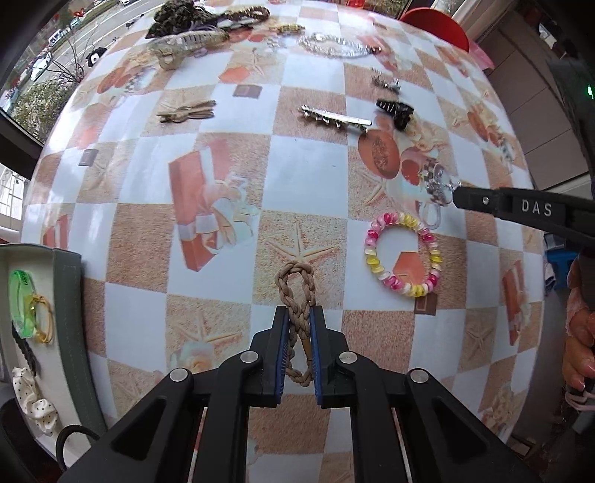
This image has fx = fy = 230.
Input: the depth at the surface at [490, 248] in cm? Leave out the unit.
Output: 18.5
Input: What's the distance from my viewpoint to the surface at [350, 206] in cm? Leave out the unit.
Output: 16.9
Input: Let me know the depth of the surface at [269, 146]. Measure in cm. Leave out the unit.
Output: 16.7
Input: Is the surface at [344, 281] more than 9.6 centimetres from where the picture was taken?
Output: yes
Input: Which object lies further away from the lens, the surface at [116, 313] or the surface at [168, 146]?
Output: surface at [168, 146]
Input: depth of the surface at [318, 130]
Measure in cm. Leave out the unit.
Output: 17.5
